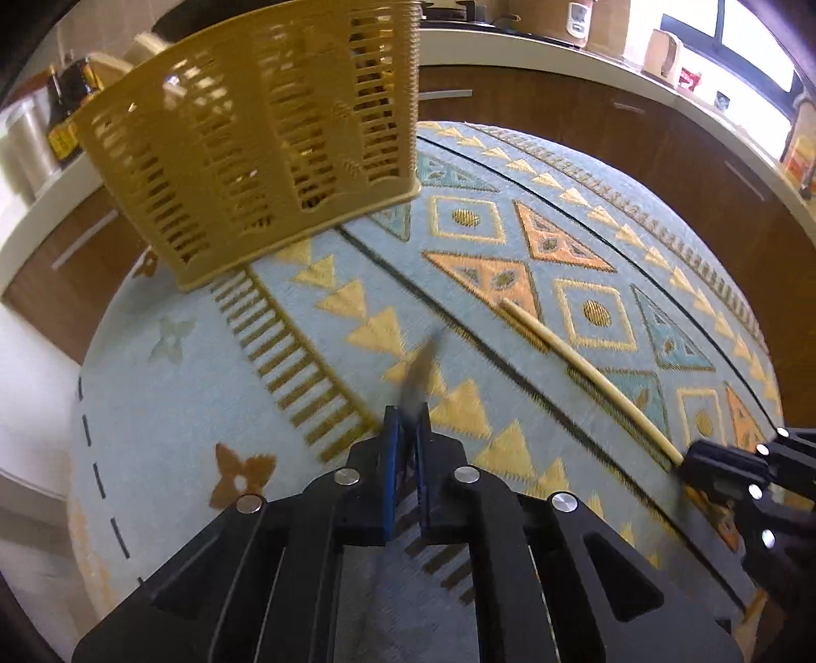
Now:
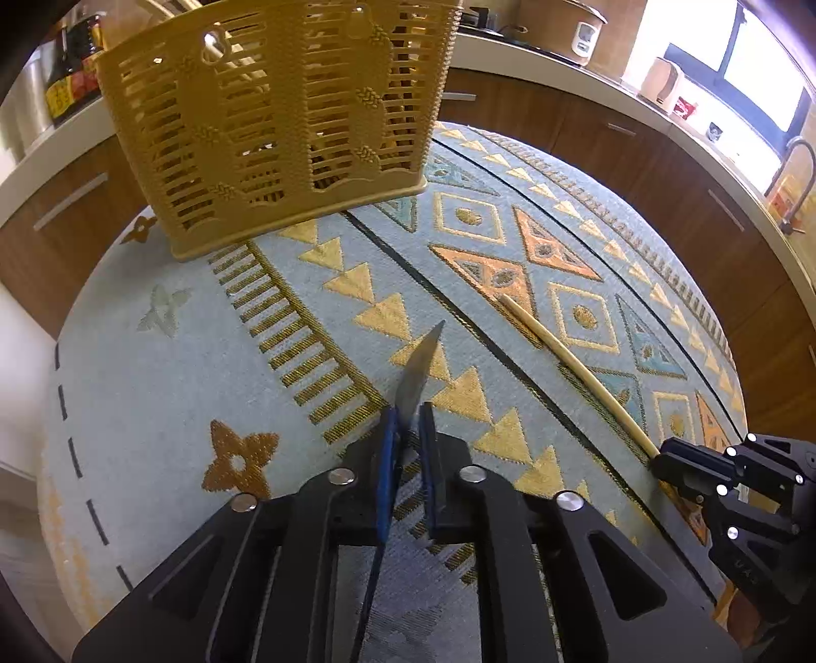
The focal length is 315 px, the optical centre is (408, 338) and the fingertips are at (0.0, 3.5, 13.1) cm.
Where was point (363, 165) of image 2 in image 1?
[349, 178]
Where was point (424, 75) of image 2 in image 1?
[396, 78]
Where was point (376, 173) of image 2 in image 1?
[364, 185]
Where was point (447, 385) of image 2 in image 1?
[442, 400]
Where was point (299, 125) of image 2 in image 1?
[275, 149]
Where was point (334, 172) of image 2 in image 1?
[320, 189]
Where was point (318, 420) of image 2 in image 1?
[313, 441]
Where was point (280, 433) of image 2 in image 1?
[277, 454]
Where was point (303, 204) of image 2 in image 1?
[294, 226]
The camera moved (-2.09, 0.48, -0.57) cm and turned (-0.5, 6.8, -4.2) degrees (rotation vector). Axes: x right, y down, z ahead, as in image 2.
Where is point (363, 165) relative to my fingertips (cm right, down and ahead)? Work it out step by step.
Match in image 1: (349, 178)
Lens distortion: significant, but it mostly cancels in the depth
Without the rotation = (349, 178) rotated by (0.5, -6.8, 4.2) degrees = (321, 165)
Shift in x = 321 - 363 = -42 px
Pixels from centre = 321 - 408 = -87 px
Depth = (focal length * move right - pixels from centre * move ahead) / shift = (315 * (-2.09) - (-87) * (-0.57)) / (-42) = (-658.35 - 49.59) / (-42) = -707.94 / (-42) = 16.9 cm
Right of the camera ≈ -2.7 cm
Down from the camera ≈ -10.5 cm
From the fingertips = (right, down, depth) - fingertips = (-2.7, -10.5, 16.9) - (0.0, 3.5, 13.1) = (-2.7, -14.0, 3.8) cm
If I closed now, would that point be between the fingertips? no
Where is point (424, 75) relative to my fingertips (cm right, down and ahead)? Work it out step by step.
Match in image 1: (396, 78)
Lens distortion: too large to triangulate
Estimated depth ≈ 12.6 cm
Right of the camera ≈ 0.9 cm
Down from the camera ≈ -14.2 cm
From the fingertips = (right, down, depth) - fingertips = (0.9, -14.2, 12.6) - (0.0, 3.5, 13.1) = (0.9, -17.7, -0.5) cm
If I closed now, would that point be between the fingertips? no
